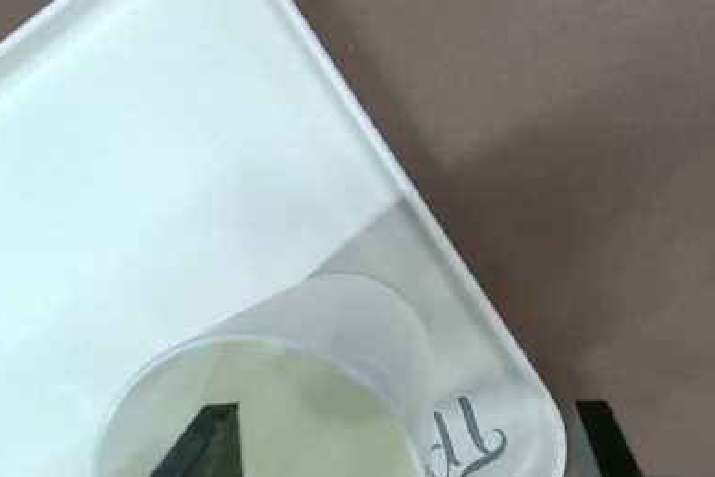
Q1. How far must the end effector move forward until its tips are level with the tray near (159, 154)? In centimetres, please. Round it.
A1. 7cm

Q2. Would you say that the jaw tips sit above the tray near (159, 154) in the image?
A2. No

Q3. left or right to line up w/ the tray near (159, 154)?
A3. Left

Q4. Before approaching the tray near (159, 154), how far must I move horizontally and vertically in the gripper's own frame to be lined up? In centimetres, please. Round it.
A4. 8cm left, 6cm up

